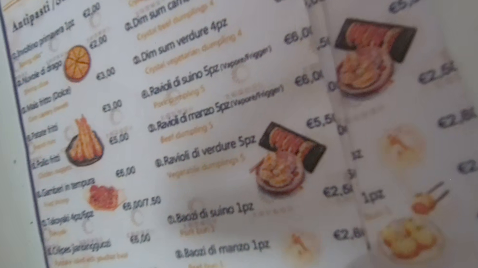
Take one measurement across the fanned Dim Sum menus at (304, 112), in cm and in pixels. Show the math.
Physical size ~ 16.6 cm
Edge pixels: (32, 186), (457, 71)
Apparent size = sqrt((457 - 32)**2 + (186 - 71)**2) = 440 px
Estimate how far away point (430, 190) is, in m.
0.086
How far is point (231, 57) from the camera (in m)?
0.106
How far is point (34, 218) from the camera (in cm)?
15.2
